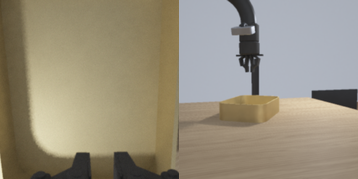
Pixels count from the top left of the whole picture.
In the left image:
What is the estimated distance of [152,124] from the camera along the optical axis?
291 millimetres

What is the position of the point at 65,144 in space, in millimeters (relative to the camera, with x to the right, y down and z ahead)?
(-26, 61, 295)

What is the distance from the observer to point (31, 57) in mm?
268

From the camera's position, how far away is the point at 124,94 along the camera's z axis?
0.923 ft

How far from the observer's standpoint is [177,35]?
0.719 feet

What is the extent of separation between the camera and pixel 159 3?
258 mm

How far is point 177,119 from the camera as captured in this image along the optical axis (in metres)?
0.233

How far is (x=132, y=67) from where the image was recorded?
0.899 ft

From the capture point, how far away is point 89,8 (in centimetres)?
25.8

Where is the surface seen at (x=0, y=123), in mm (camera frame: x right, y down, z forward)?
(-82, 31, 242)
